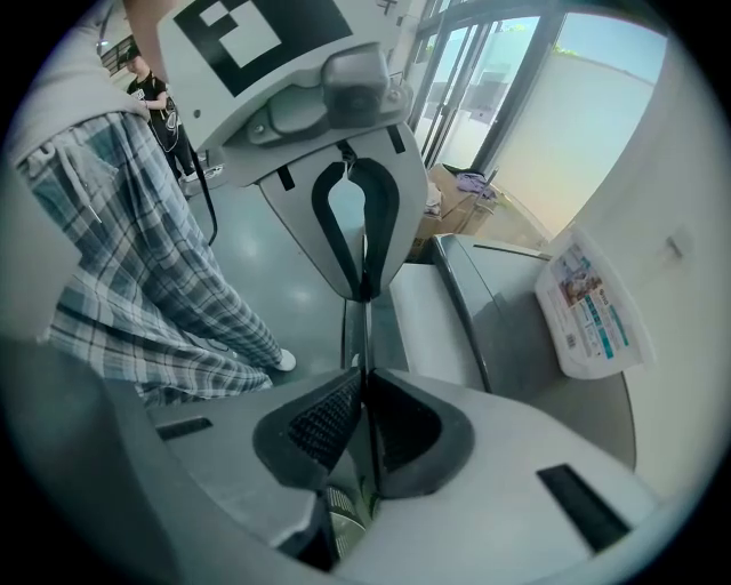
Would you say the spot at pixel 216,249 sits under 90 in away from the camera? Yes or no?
yes
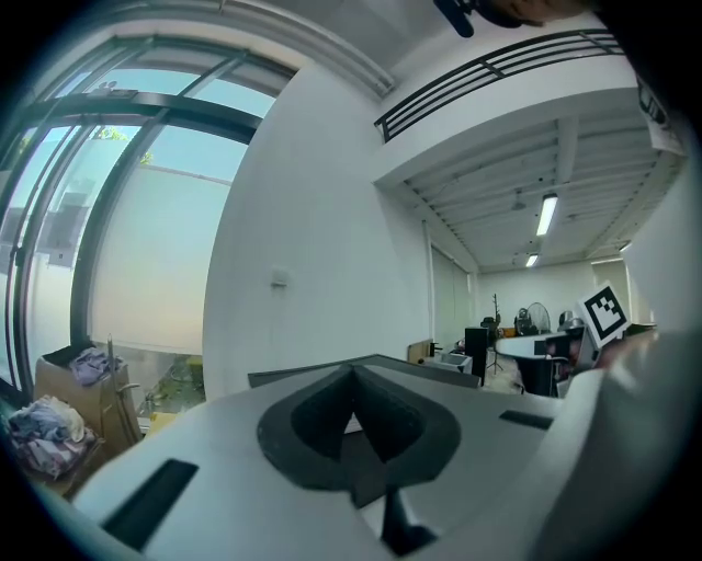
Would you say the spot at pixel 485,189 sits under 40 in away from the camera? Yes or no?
no
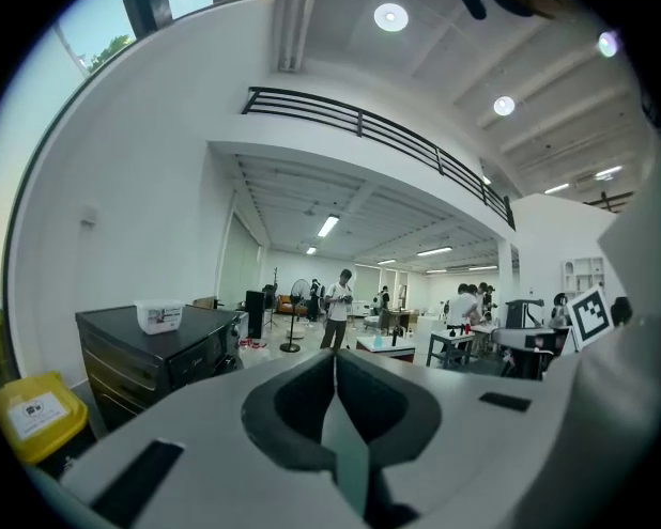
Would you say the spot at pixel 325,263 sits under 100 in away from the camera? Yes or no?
no
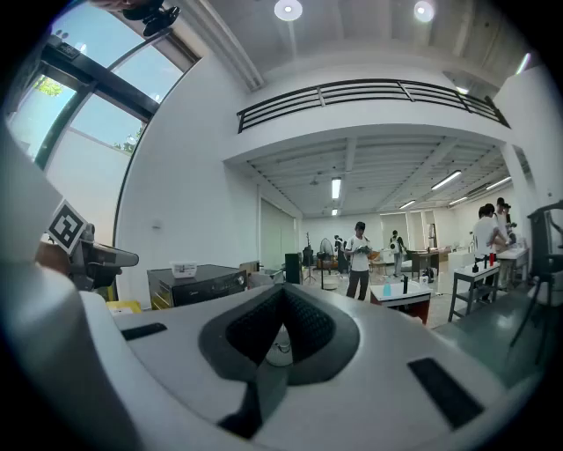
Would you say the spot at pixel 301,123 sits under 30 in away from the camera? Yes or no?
no
